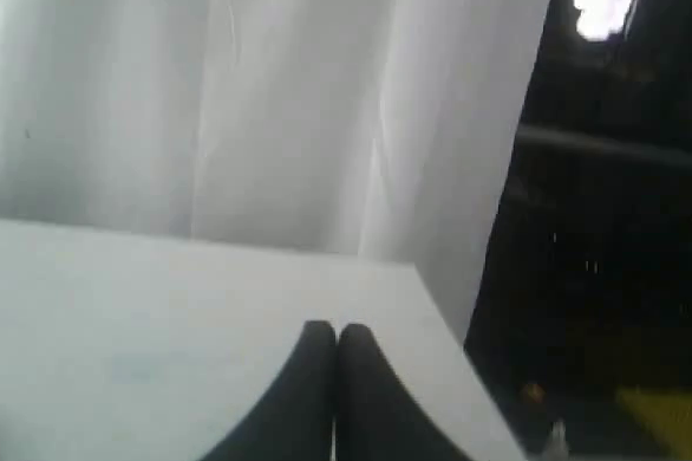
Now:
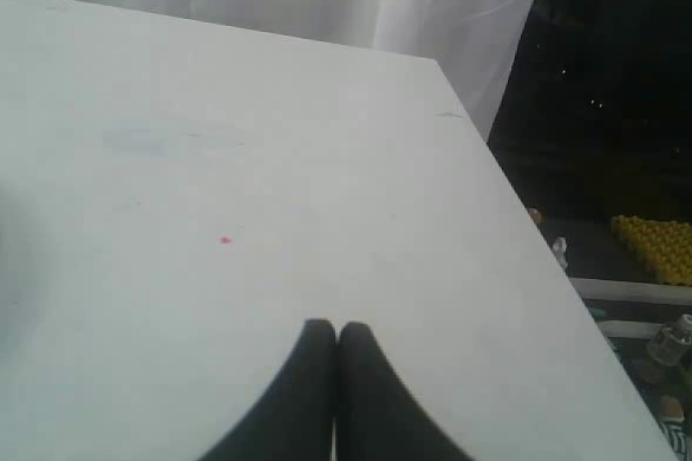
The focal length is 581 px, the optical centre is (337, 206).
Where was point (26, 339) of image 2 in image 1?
out of view
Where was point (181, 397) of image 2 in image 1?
out of view
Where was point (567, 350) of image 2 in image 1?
out of view
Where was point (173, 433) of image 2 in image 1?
out of view
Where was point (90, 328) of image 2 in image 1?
out of view
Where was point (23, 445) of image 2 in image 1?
out of view
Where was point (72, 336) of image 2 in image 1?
out of view
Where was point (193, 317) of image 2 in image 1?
out of view
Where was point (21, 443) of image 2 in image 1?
out of view
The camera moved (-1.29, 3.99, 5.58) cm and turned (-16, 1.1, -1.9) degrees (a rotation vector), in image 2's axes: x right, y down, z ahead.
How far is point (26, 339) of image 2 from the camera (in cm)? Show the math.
In image 1: out of view, so can't triangulate
Depth ≈ 29.9 cm
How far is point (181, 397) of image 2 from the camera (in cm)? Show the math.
In image 1: out of view, so can't triangulate
Depth ≈ 28.7 cm
